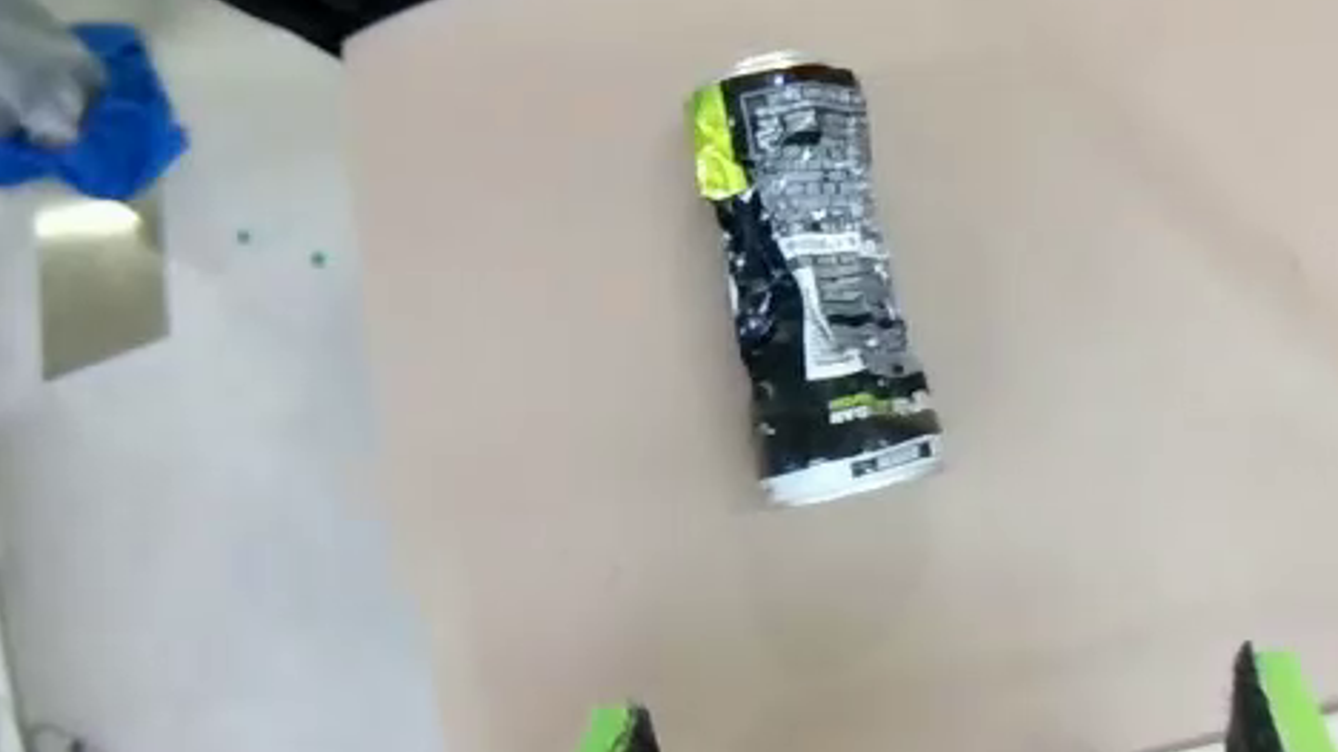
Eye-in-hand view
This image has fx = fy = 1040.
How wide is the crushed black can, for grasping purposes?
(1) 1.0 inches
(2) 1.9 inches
(2) 1.9 inches

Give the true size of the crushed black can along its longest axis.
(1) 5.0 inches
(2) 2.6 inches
(1) 5.0 inches

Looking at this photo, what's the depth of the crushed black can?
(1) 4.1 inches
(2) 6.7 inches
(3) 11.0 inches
(3) 11.0 inches

